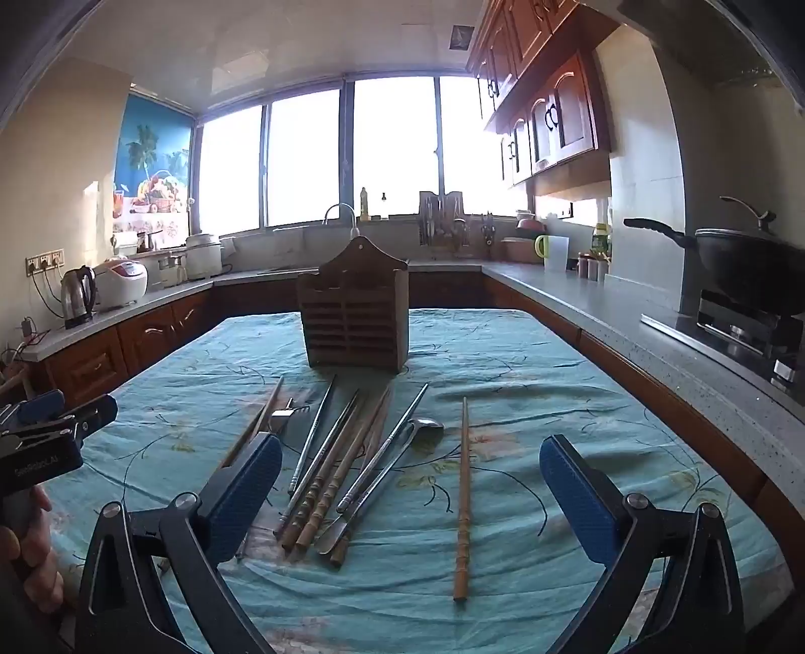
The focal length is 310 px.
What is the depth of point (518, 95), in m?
1.052
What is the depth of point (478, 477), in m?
0.220
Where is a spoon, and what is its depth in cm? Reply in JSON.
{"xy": [333, 532], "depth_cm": 17.2}
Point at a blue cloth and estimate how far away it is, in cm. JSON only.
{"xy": [529, 387], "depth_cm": 35.7}
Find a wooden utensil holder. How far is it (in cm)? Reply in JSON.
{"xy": [353, 305], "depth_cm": 38.0}
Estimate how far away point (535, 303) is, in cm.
70.6
